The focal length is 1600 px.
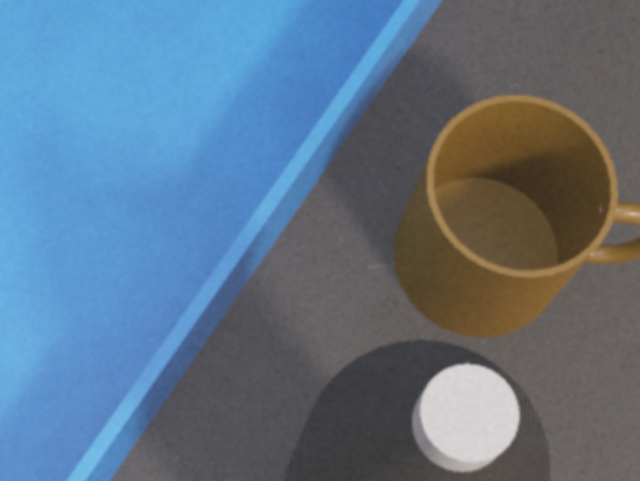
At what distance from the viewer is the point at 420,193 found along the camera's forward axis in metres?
0.748

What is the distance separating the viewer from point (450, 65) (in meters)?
0.867

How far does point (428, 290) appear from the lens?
790 mm

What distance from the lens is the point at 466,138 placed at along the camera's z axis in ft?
2.564

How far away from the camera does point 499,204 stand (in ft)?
2.755

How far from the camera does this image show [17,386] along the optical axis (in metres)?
0.784
